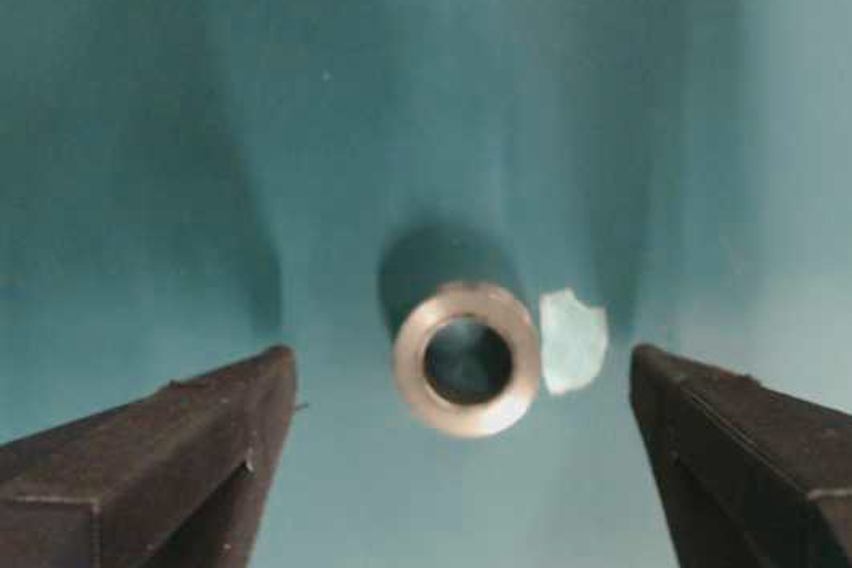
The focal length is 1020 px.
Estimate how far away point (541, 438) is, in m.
0.184
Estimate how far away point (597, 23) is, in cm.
17.0
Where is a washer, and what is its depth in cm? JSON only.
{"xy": [467, 358], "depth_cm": 17.9}
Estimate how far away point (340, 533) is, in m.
0.188
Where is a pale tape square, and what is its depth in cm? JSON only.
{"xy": [573, 340], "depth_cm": 18.0}
